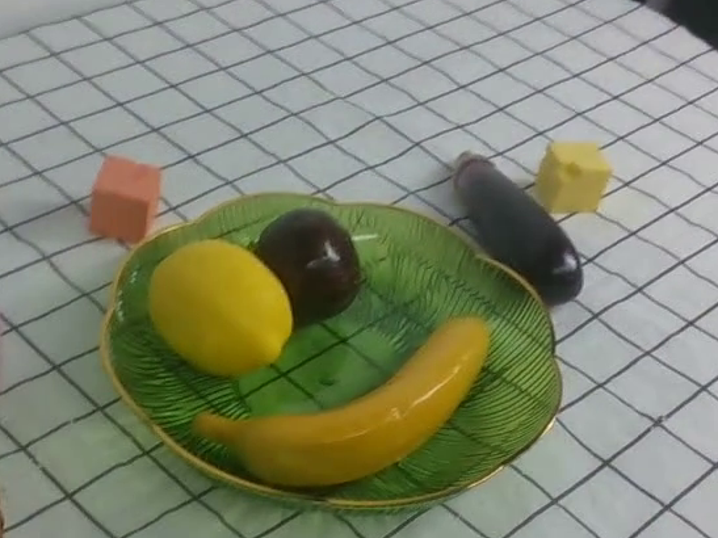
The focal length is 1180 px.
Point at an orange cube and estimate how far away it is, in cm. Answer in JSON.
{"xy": [126, 183], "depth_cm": 72.8}
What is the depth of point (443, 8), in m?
1.086
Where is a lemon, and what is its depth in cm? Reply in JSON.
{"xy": [219, 307], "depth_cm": 62.4}
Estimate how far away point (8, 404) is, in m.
0.651
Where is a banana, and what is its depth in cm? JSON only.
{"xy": [324, 448], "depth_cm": 58.8}
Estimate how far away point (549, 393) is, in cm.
63.6
